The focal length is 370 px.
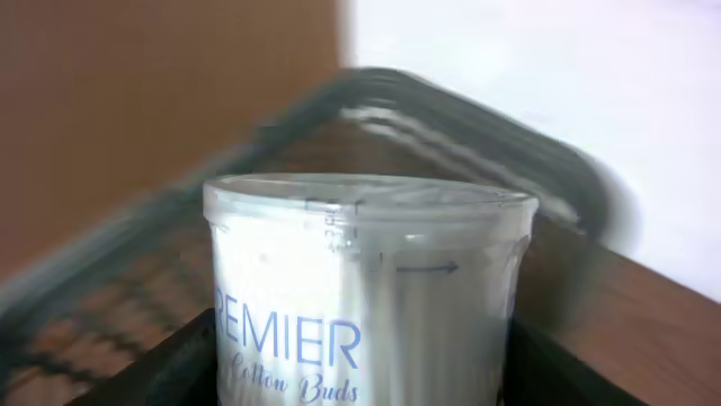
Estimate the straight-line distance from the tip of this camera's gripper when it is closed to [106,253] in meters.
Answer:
0.254

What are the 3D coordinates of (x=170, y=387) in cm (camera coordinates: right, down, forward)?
(-3.7, 3.5, 6.9)

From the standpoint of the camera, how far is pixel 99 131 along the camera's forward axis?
1.470 feet

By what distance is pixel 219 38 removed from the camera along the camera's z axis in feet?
1.679

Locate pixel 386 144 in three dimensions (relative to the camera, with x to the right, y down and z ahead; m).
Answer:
(0.029, -0.071, 0.445)

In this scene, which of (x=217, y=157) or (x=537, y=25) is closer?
(x=217, y=157)

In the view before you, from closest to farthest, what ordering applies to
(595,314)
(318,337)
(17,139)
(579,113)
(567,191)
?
(318,337), (567,191), (17,139), (579,113), (595,314)

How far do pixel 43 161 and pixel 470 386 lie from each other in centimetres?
52.7

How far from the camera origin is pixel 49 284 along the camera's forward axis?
0.264 meters

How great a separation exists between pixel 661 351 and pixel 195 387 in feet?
2.015

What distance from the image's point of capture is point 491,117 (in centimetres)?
35.7

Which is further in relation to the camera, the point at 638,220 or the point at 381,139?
the point at 638,220

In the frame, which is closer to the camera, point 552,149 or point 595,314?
point 552,149

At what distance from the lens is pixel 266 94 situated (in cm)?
61.6

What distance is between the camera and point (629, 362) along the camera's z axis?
0.475 metres

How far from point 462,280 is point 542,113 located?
525 millimetres

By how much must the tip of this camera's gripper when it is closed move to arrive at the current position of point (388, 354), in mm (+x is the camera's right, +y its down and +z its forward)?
(5, -8, -33)

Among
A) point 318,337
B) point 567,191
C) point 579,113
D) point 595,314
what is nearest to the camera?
point 318,337

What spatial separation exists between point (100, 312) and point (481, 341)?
32.4cm

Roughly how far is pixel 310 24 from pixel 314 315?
65.3 cm

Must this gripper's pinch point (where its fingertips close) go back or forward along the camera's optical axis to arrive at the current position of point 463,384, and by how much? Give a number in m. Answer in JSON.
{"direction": "back", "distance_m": 0.025}

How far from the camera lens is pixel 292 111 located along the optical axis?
0.373m

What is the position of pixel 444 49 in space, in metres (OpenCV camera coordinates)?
(0.122, -0.231, 0.548)

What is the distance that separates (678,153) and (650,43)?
0.461ft

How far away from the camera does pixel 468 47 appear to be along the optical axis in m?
0.523

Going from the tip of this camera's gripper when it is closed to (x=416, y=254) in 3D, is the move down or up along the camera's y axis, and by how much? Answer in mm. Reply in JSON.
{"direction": "up", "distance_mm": 26}

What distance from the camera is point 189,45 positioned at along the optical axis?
487 mm
